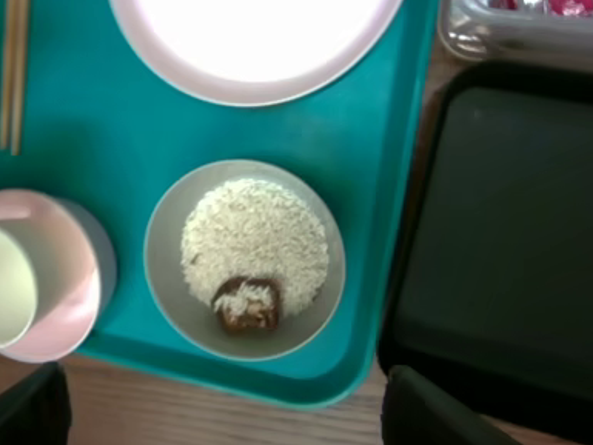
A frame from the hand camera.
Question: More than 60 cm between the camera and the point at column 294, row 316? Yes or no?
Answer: no

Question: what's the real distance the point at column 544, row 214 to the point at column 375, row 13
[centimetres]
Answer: about 15.1 cm

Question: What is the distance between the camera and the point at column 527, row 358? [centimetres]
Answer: about 32.4 cm

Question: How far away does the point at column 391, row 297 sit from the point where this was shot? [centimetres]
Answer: about 32.5 cm

